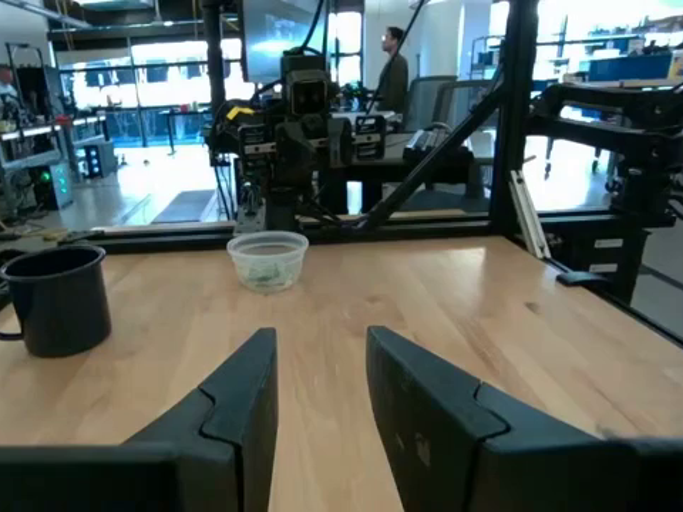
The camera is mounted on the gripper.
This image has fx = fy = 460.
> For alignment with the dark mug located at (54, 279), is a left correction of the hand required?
Yes.
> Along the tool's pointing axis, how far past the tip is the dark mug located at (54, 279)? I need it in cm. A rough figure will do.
31
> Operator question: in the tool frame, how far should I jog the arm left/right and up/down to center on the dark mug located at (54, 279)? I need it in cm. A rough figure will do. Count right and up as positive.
[-22, -11]
